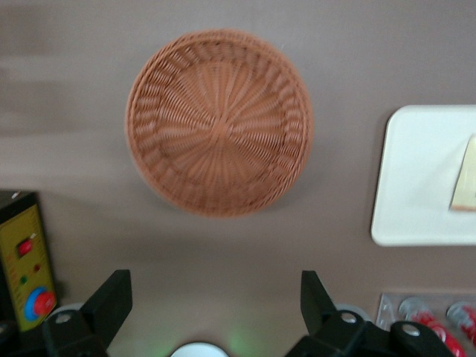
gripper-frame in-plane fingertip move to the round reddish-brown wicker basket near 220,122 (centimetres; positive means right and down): [-1.9, -9.8]
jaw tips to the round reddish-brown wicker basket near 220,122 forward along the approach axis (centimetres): 35.0
